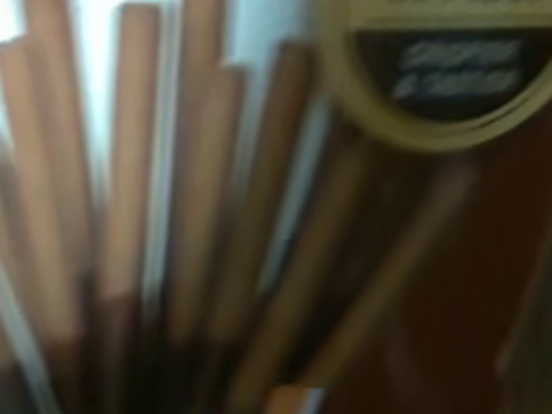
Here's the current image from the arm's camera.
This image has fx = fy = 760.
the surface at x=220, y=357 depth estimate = 6.8 cm
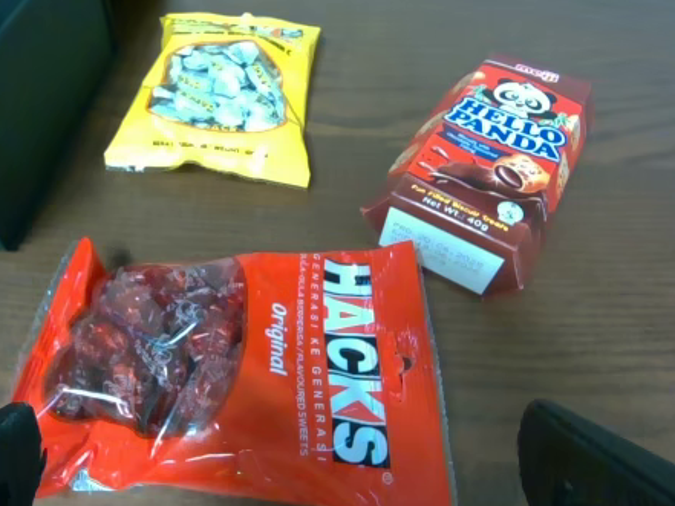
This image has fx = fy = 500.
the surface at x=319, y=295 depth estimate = 20.9 cm
